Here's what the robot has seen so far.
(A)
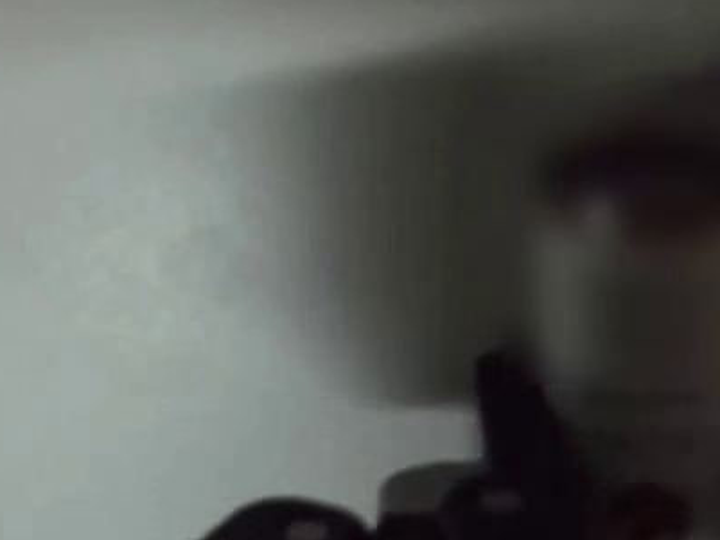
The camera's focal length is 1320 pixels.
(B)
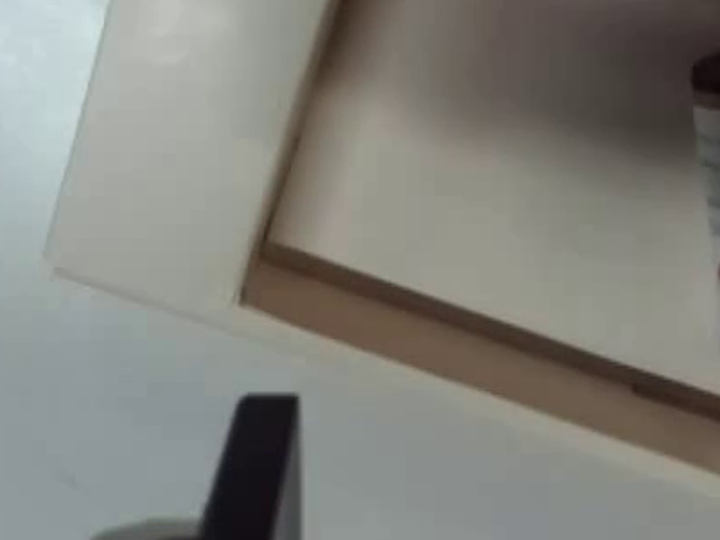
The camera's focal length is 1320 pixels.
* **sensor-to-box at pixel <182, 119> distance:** 238 mm.
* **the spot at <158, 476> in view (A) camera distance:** 173 mm.
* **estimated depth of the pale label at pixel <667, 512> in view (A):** 154 mm.
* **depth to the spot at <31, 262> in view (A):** 164 mm.
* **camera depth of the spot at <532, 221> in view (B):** 259 mm.
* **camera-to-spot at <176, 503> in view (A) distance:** 175 mm.
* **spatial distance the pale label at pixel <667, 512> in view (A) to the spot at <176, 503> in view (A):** 64 mm.
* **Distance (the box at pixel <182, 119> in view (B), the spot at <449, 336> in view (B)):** 71 mm.
